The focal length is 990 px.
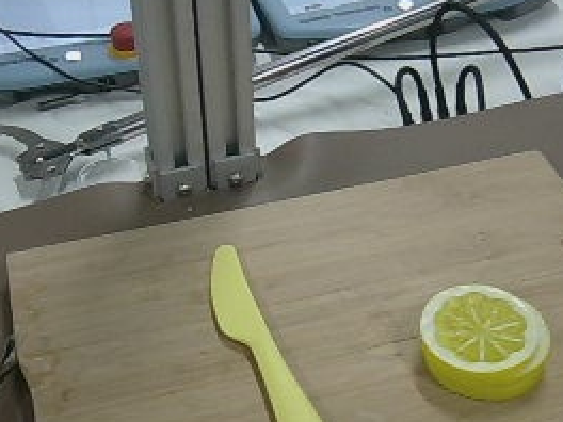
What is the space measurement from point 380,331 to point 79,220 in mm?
207

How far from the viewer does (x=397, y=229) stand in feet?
1.87

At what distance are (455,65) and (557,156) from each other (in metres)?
0.23

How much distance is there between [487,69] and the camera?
870 mm

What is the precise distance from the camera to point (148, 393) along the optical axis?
477 millimetres

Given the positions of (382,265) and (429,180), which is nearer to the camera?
(382,265)

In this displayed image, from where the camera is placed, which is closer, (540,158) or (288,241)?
(288,241)

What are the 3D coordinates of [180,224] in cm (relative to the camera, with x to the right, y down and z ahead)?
(-5.9, 0.8, 57.7)

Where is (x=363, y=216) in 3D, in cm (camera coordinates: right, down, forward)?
(4.8, 0.3, 58.0)

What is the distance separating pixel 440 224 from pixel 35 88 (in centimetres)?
45.8

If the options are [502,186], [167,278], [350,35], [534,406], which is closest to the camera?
[534,406]

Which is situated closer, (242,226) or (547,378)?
(547,378)

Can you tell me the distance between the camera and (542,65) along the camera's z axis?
0.93 meters

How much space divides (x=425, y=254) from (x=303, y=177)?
111 mm

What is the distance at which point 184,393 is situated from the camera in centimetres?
47.6

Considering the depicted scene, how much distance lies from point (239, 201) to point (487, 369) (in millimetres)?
210

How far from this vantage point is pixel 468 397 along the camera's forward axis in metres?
0.47

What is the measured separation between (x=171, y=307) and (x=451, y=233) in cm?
16.5

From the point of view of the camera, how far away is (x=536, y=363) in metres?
0.46

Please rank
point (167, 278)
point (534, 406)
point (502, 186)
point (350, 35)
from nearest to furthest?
point (534, 406) < point (167, 278) < point (502, 186) < point (350, 35)

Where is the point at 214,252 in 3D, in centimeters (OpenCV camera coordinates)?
(-3.8, 2.4, 55.7)

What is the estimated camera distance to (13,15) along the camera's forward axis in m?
0.97

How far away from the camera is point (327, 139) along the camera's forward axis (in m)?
0.66
